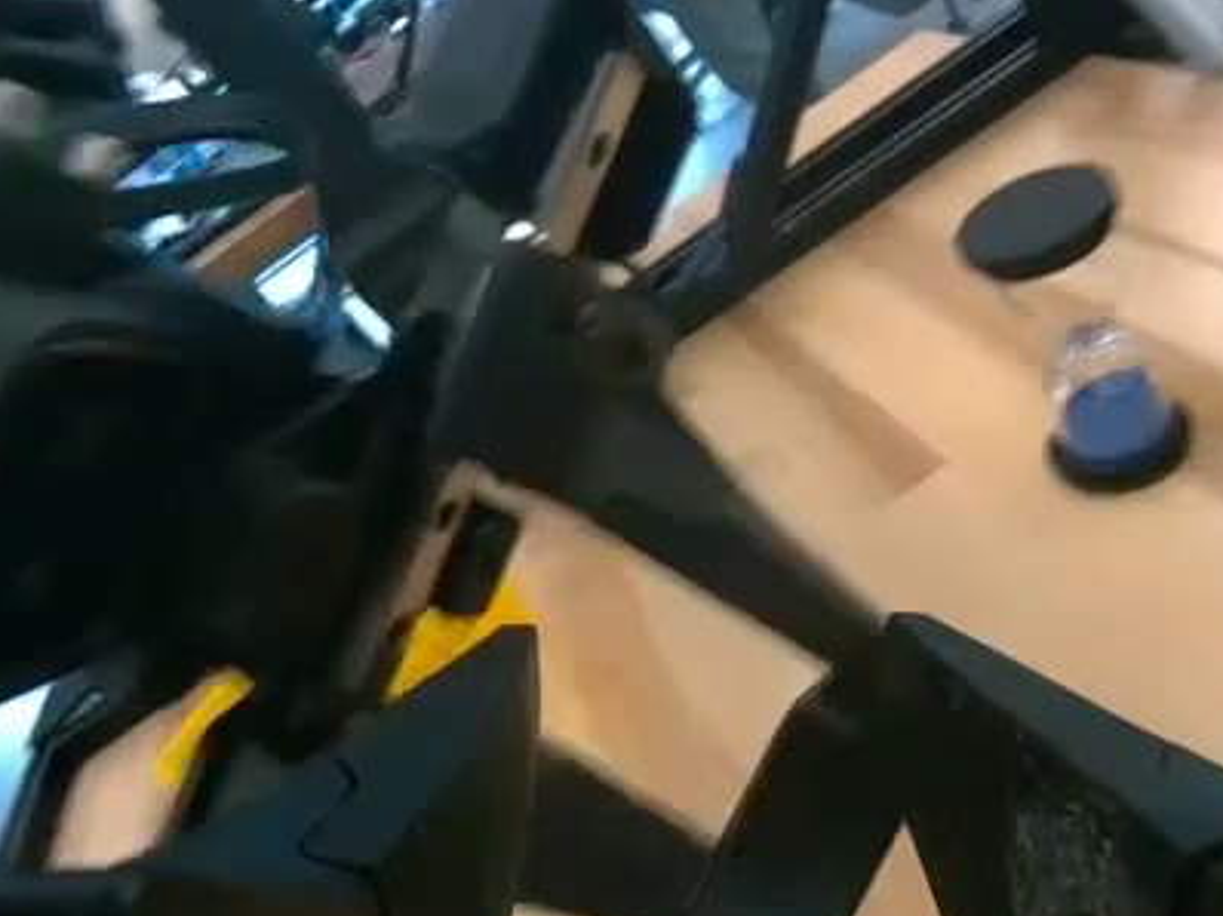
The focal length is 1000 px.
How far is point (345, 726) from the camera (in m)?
0.150
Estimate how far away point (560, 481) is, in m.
0.131
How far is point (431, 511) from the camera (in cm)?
14.8
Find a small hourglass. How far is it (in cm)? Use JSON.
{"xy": [1037, 229], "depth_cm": 28.5}
